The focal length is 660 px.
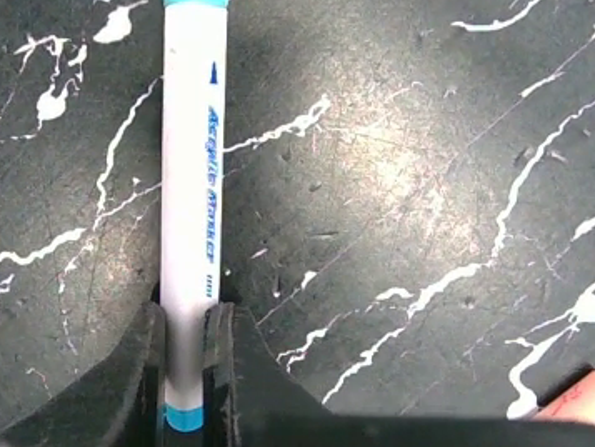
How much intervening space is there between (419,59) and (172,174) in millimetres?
58

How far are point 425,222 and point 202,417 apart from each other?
66 millimetres

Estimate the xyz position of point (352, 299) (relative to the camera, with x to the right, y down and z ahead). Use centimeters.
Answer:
(1.2, 1.7, 15.3)

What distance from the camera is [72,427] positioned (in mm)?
74

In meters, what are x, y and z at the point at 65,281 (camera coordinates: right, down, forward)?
(-0.054, 0.013, 0.147)

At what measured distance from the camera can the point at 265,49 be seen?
140 mm

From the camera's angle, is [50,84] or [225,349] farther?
[50,84]

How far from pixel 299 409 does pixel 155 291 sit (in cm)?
7.3

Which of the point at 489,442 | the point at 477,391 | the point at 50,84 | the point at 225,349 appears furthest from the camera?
the point at 477,391

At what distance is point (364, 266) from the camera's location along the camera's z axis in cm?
15.1

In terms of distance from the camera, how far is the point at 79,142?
141 mm

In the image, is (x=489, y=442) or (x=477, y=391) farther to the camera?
(x=477, y=391)

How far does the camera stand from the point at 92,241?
14.6 cm

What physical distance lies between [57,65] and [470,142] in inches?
3.58

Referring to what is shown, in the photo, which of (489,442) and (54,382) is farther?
(54,382)

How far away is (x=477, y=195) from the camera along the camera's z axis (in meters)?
0.15

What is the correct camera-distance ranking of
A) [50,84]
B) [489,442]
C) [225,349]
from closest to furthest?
[489,442], [225,349], [50,84]

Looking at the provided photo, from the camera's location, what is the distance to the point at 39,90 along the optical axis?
13.8cm

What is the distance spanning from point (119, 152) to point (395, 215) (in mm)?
63

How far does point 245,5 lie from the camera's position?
0.14 meters

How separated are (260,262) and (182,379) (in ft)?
0.10

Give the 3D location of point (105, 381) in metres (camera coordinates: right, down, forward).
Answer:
(-0.028, 0.023, 0.092)

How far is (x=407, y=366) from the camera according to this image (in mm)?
157
